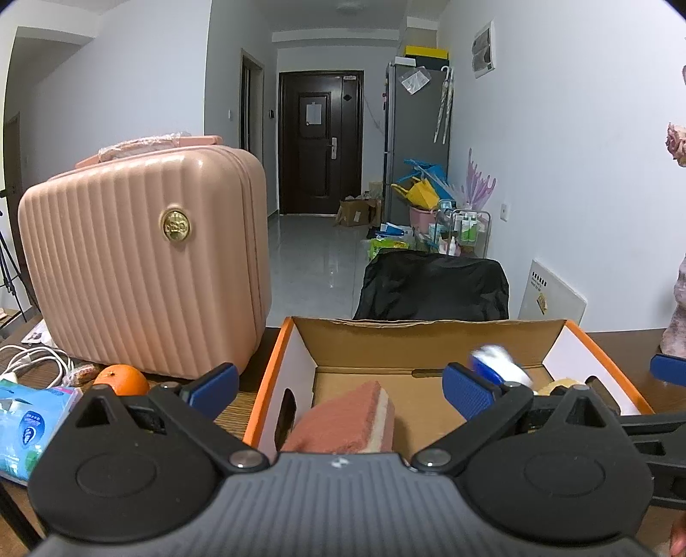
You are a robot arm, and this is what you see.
Which is farther away in this picture, pixel 203,114 or pixel 405,138? Reply in plain English. -> Pixel 405,138 is deeper.
Please report the distance between the lens and pixel 407,57. A rough figure will do. Reply in plain English. -> Roughly 2.3 m.
How far off is pixel 400,246 from whoever took this picture? A rough figure will do. Reply in plain English. -> Roughly 2.5 m.
If I'm looking through this camera, how far away is pixel 398,60? A rough figure will do. Reply in plain English. -> Approximately 2.2 m.
distance from camera to pixel 293,87? A rough figure will do. Reply in plain English. -> It's 3.8 m away.
Give the depth of pixel 361,188 relative to the camera. A rough figure will do. Reply in plain English. -> Looks like 4.4 m.
